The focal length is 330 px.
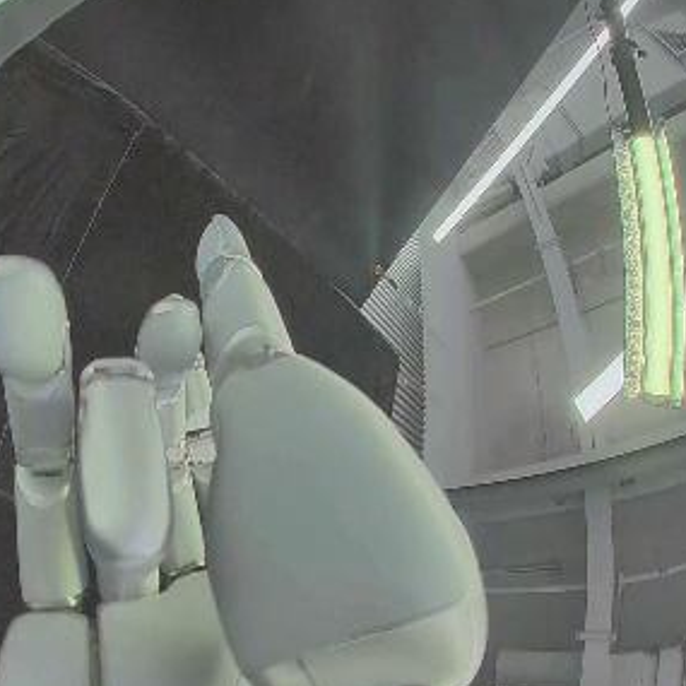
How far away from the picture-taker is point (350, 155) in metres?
1.046

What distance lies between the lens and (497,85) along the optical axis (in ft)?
3.449

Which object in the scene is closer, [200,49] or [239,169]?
[200,49]

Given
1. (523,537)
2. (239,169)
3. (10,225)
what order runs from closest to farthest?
(10,225), (239,169), (523,537)

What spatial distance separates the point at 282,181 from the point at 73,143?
25.24 inches

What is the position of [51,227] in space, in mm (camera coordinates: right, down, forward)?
(-630, -226, 512)

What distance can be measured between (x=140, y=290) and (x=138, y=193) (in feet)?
0.720

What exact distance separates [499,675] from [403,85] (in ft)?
8.630

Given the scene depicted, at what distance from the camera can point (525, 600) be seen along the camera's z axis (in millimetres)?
1795

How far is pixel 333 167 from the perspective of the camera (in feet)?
3.443

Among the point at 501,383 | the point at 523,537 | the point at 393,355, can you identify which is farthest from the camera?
the point at 501,383

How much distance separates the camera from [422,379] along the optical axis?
1840mm

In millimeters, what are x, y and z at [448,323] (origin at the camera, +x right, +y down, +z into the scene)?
(770, -115, 2337)

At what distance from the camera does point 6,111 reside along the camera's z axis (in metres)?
0.435

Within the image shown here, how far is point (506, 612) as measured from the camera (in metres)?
1.813

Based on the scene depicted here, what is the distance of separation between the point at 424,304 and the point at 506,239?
4.848 feet

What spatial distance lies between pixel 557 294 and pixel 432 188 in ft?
4.802

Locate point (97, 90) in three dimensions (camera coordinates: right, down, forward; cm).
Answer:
(-64.2, -59.5, 63.2)

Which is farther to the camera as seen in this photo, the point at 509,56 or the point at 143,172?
the point at 509,56

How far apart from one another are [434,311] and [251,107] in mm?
1648

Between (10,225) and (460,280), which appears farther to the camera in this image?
(460,280)

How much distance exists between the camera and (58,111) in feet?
1.785

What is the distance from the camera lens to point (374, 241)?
1277mm
